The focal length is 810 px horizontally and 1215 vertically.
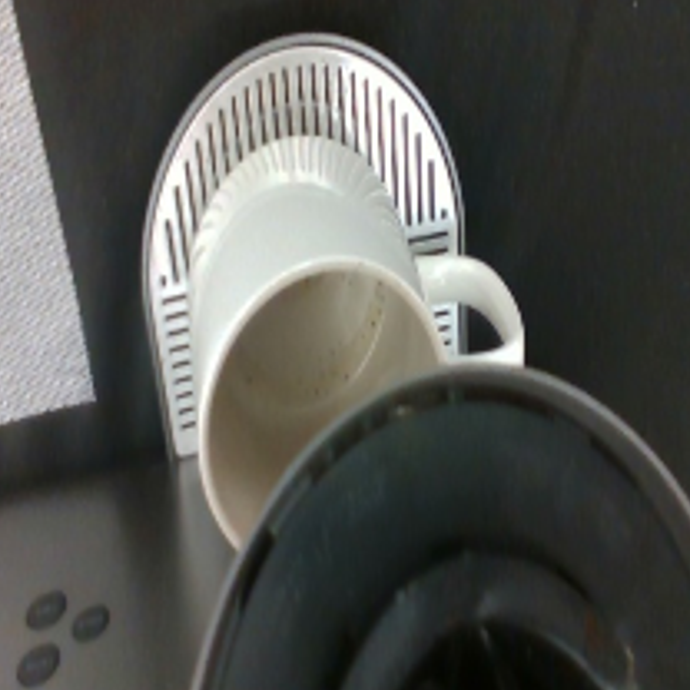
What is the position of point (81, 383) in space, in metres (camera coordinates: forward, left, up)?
(0.398, 0.128, -0.012)

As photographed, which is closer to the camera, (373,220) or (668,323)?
(373,220)

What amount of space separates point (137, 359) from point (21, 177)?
7.6 centimetres

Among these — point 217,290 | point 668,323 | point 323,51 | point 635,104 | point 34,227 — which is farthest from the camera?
point 668,323

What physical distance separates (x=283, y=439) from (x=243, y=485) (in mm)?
46

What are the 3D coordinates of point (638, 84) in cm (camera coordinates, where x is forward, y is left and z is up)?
(40.1, -14.4, 8.5)

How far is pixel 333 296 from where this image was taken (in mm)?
377

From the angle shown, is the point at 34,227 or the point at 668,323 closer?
the point at 34,227

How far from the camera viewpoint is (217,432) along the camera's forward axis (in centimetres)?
31.4

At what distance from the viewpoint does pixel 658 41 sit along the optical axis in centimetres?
39.6

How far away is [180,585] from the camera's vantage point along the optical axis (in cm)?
34.2

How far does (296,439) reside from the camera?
0.378 metres

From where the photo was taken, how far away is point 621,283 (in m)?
0.434

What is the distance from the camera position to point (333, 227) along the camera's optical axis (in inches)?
11.93

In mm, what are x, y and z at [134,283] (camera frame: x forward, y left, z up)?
(387, 99, 19)

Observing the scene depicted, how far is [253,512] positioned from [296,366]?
0.226 ft

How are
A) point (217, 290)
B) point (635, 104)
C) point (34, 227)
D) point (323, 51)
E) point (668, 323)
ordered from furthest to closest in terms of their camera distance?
point (668, 323), point (635, 104), point (34, 227), point (323, 51), point (217, 290)

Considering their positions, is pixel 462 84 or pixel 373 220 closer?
pixel 373 220

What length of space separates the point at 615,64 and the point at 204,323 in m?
0.219

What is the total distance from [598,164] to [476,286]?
9.7 centimetres

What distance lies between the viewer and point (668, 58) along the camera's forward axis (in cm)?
40.0

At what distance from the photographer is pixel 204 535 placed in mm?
361

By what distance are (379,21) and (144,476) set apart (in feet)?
0.595
